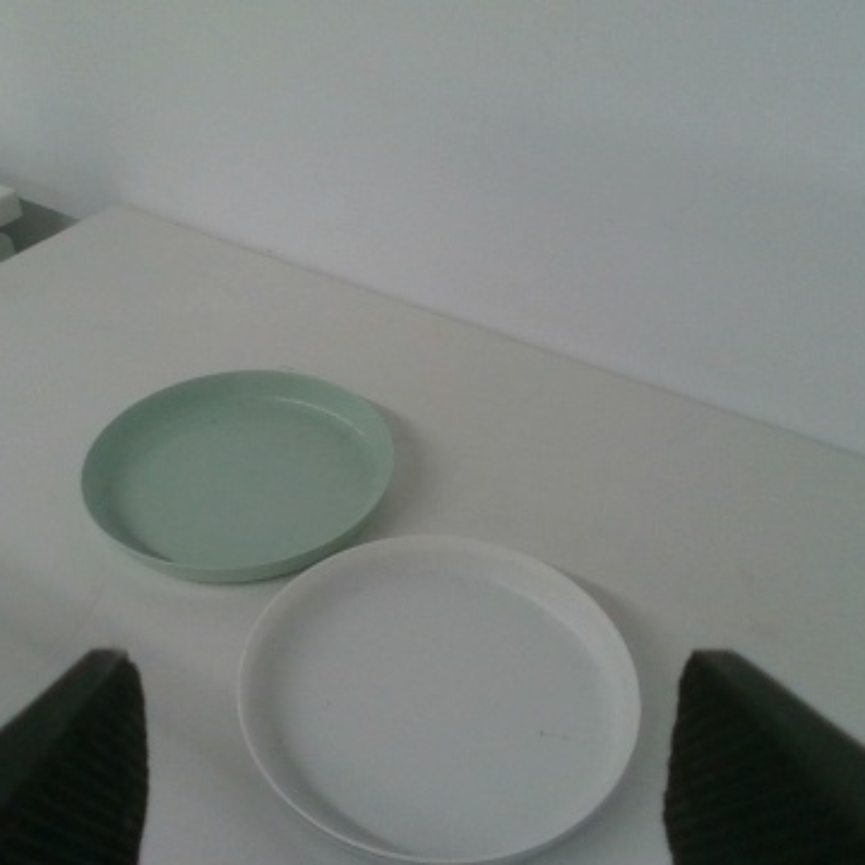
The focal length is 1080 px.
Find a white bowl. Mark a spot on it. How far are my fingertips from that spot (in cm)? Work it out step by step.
Where the fingertips would meet: at (406, 731), depth ≈ 11.9 cm
White bowl: at (443, 698), depth ≈ 51.7 cm
Forward = object depth − fingertip depth = 51.7 − 11.9 = 39.8 cm
Right of the fingertips ≈ 4.2 cm
Down from the fingertips ≈ 9.2 cm
Total distance = √(forward² + right² + down²) = √(39.8² + 4.2² + 9.2²) = 41.1 cm
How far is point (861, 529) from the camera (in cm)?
58.7
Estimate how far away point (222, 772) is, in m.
0.49
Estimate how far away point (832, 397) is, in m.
0.65
